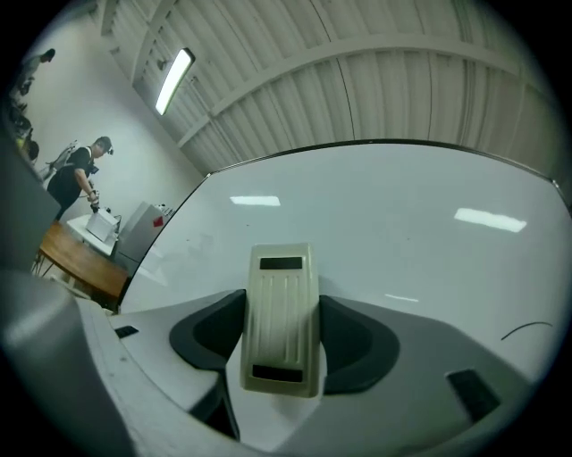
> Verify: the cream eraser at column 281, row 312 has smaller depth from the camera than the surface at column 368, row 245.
Yes
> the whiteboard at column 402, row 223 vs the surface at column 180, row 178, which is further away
The surface at column 180, row 178
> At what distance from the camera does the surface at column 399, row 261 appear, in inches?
3.7 inches
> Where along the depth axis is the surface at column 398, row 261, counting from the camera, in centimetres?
9.5 centimetres
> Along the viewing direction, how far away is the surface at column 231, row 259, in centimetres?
17.3 centimetres
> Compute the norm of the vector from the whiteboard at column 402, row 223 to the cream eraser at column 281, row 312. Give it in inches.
5.4 inches
